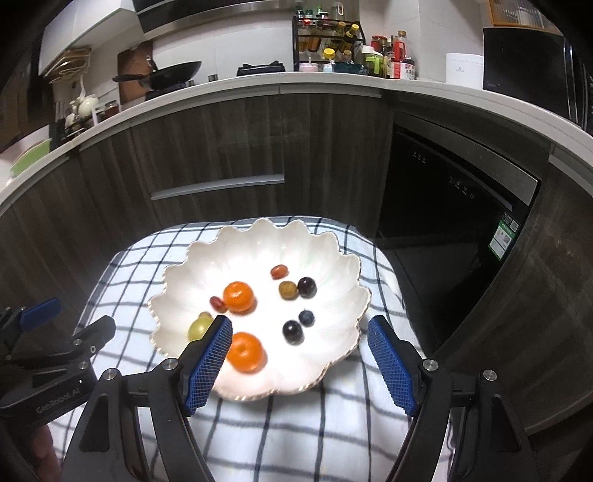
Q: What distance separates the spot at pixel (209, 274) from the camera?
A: ~35.2 cm
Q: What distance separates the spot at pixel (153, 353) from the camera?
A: ~26.3 cm
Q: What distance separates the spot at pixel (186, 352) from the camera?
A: ~7.9 cm
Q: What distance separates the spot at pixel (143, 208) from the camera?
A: ~84.5 cm
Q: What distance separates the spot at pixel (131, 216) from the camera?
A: ~86.3 cm
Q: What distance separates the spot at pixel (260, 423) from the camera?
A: ~20.3 cm
